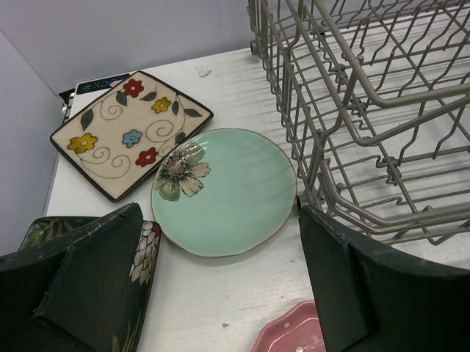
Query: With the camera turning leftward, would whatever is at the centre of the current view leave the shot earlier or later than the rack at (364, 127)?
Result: later
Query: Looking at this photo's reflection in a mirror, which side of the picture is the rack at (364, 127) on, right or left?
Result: left
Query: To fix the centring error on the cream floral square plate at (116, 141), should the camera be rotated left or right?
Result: left
